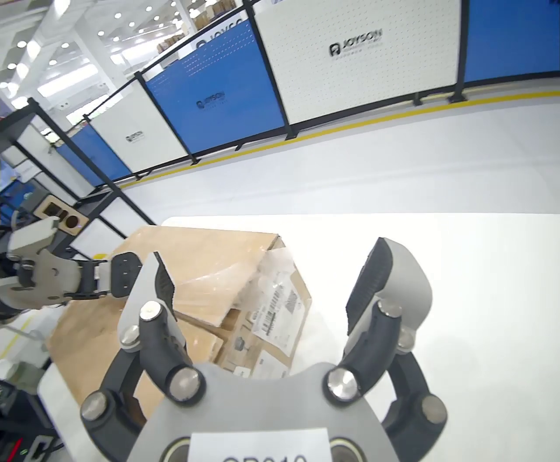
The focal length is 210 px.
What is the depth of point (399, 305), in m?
0.072
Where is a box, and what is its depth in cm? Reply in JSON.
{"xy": [242, 300], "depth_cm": 20.3}
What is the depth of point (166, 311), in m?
0.079
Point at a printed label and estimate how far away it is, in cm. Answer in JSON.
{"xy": [278, 318], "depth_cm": 26.0}
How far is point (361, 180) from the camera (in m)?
1.463
